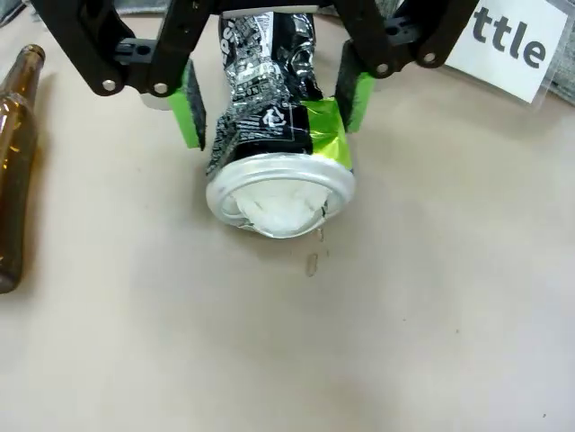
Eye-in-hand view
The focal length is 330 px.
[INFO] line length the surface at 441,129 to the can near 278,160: 115 mm
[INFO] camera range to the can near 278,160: 103 mm
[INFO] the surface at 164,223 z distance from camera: 150 mm
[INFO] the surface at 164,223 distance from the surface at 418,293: 122 mm
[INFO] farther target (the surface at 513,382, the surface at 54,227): the surface at 54,227
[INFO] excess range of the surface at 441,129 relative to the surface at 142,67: 76 mm
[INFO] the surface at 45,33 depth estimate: 255 mm
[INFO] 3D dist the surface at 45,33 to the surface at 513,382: 492 mm
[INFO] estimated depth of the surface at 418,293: 131 mm
